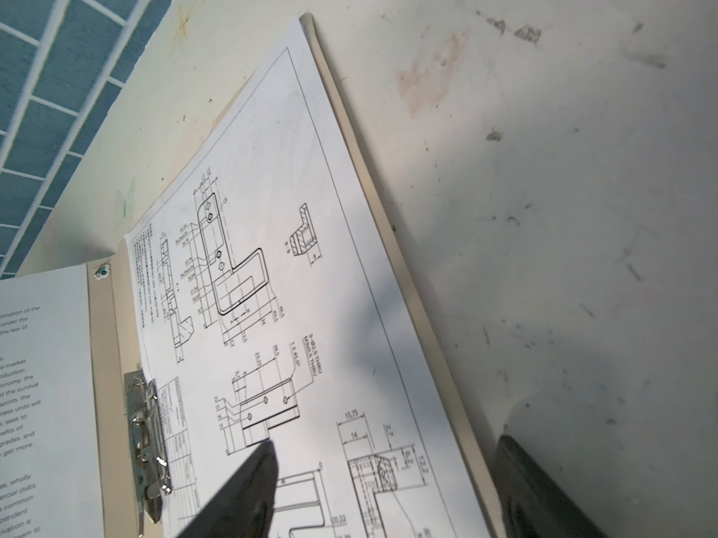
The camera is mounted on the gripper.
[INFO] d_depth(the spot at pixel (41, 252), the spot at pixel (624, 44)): 36.0 centimeters
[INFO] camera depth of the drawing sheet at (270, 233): 16.2 centimeters
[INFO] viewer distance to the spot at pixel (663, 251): 7.4 centimeters
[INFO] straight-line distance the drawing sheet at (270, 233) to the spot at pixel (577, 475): 15.4 centimeters
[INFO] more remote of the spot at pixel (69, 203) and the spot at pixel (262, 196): The spot at pixel (69, 203)
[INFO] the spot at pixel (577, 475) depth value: 7.9 centimeters
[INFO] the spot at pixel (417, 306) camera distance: 11.3 centimeters
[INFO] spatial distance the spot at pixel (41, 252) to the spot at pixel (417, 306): 56.1 centimeters
